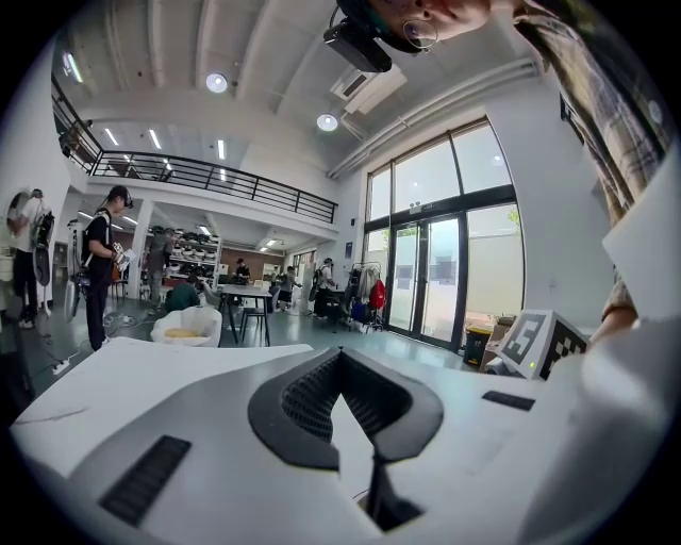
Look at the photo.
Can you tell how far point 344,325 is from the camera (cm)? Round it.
Point 344,325 sits about 374 cm away.
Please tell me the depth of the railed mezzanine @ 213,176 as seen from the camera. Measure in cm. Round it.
The railed mezzanine @ 213,176 sits about 328 cm away.
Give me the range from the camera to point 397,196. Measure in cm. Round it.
358 cm.
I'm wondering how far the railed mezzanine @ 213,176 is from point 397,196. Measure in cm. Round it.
That's roughly 485 cm.
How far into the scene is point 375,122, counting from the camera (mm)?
3355 mm.
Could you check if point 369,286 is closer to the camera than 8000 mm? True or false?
true
